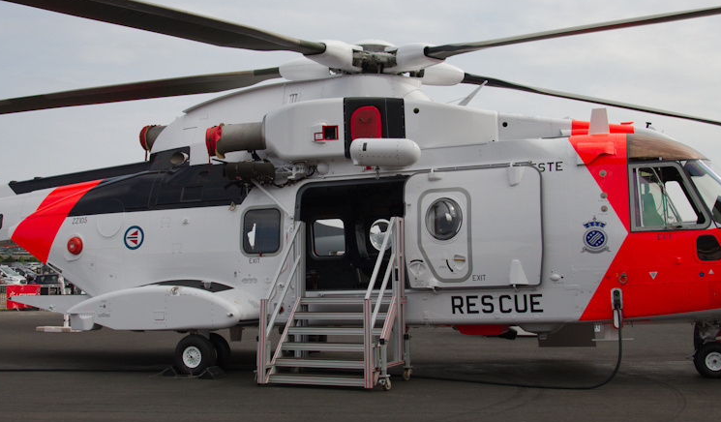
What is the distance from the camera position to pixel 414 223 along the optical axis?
934 cm

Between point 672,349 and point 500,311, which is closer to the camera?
point 500,311

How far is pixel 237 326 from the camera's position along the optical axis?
9.99 metres

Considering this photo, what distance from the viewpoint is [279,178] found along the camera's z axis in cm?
991

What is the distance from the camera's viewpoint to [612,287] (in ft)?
28.5

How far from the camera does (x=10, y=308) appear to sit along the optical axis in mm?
27058

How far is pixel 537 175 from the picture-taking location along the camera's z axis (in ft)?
29.6

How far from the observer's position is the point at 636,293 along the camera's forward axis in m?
8.63

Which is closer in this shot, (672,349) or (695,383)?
(695,383)

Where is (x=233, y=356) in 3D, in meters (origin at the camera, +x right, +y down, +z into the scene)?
(-2.29, 2.62, 12.24)

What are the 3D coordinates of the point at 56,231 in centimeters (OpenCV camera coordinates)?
(-504, 34, 1102)

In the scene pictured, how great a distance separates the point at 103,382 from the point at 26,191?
178 inches

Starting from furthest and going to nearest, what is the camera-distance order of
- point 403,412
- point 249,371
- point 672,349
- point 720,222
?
point 672,349 → point 249,371 → point 720,222 → point 403,412

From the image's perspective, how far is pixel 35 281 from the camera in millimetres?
39524

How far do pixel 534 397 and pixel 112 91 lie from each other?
6890 mm

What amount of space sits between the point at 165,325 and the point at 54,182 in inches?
158

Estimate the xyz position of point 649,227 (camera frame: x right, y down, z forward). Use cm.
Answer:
(349, 21, 868)

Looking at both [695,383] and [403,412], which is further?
[695,383]

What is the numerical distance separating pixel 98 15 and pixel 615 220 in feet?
21.5

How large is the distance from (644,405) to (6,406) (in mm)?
6854

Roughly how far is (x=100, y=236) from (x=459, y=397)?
6.20m

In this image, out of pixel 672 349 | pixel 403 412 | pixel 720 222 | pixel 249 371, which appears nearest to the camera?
pixel 403 412

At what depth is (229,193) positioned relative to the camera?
403 inches
